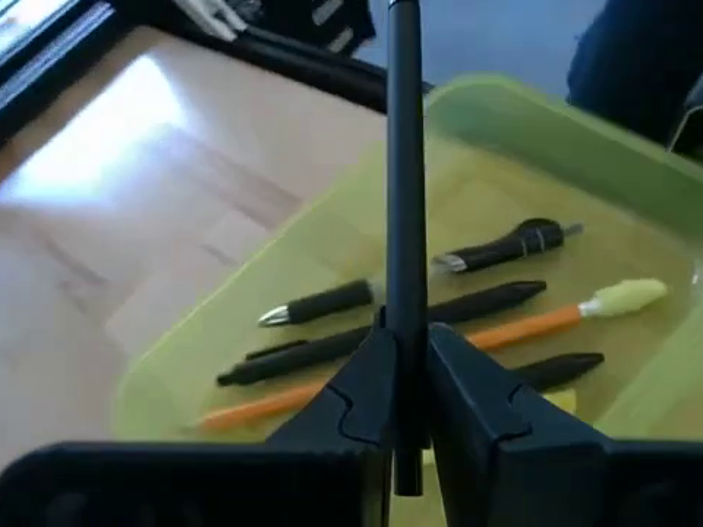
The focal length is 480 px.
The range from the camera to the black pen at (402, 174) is 4.4 in.
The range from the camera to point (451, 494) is 3.3 in.
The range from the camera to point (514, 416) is 2.5 in.
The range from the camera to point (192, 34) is 14.9 in.
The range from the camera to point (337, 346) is 7.9 in.
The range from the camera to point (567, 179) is 8.1 in.
